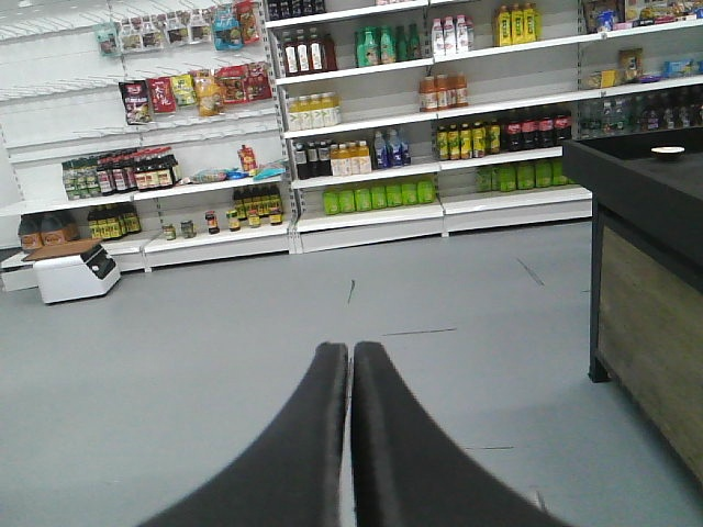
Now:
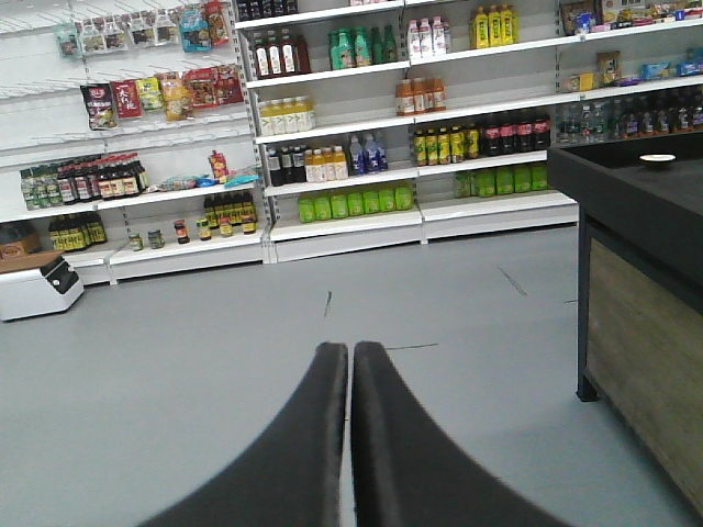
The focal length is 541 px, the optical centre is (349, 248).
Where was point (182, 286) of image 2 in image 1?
[213, 273]
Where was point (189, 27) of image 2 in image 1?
[221, 27]
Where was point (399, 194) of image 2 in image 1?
[421, 188]
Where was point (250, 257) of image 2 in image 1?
[277, 247]
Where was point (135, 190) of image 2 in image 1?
[169, 182]
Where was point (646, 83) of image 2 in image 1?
[668, 80]
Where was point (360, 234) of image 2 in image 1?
[383, 226]
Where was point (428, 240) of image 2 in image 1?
[449, 233]
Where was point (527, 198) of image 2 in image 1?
[548, 192]
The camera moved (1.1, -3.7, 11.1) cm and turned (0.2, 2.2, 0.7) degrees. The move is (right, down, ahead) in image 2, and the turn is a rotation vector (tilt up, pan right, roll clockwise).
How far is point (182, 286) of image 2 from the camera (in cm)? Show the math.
Match in image 1: (213, 273)
Lens distortion: small
With the camera's turn undone = (213, 273) rotated by (-0.2, -2.2, -0.7) degrees = (191, 277)
Disparity in x = 191 - 182 = 9 px, too small to triangulate
Depth by eye: about 297.4 cm
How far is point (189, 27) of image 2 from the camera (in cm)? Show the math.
Match in image 1: (221, 27)
Lens distortion: small
With the camera's turn undone = (221, 27) rotated by (-0.2, -2.2, -0.7) degrees = (196, 29)
Disparity in x = 196 - 189 = 7 px, too small to triangulate
Depth by eye: about 308.9 cm
